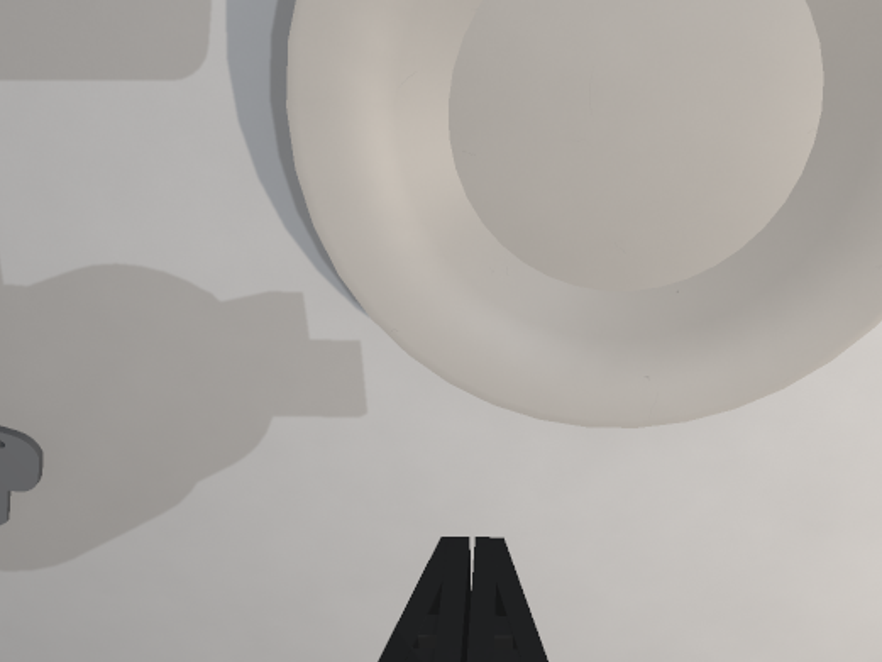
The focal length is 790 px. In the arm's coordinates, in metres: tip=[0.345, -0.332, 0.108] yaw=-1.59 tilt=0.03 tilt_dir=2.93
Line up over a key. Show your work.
Key: pixel (2, 464)
Where the gripper would land: (497, 225)
Offset right in the picture: about -0.178 m
Offset up in the picture: about -0.094 m
Picture right, in the arm's axes = (cos(yaw), sin(yaw)) = (cos(-1.59), sin(-1.59)) = (-0.019, -1.000)
Picture up, in the arm's axes = (-sin(yaw), cos(yaw)) = (1.000, -0.019)
Move = offset right * picture right + offset up * picture up = -0.178 * (-0.019, -1.000) + (-0.094) * (1.000, -0.019) = (-0.091, 0.180) m
New position = tip + move = (0.345, -0.332) + (-0.091, 0.180) = (0.254, -0.152) m
Distance to move = sqrt((-0.091)^2 + 0.180^2) = 0.202 m
Lined up before the move (within 0.02 m)? 0.202 >= 0.02, so no
